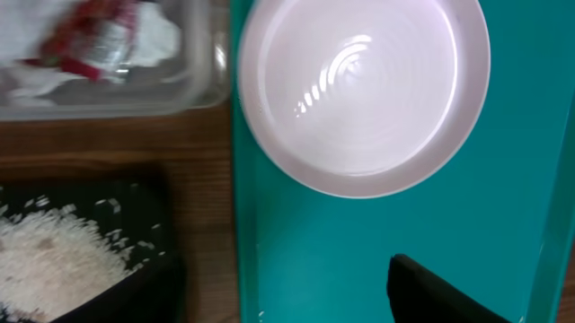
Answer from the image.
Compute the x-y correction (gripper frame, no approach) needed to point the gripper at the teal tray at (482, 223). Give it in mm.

right 181, then down 99

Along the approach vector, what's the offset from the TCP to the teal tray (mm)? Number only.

148

